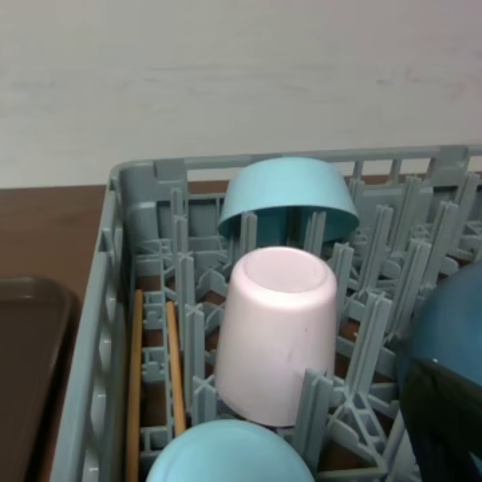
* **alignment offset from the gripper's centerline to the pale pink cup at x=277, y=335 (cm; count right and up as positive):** (+4.9, -6.5)
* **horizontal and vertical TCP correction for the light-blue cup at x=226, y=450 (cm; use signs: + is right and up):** (+1.5, -5.0)
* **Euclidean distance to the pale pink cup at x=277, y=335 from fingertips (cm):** 13.6
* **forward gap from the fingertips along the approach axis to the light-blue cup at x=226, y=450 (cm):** 2.8
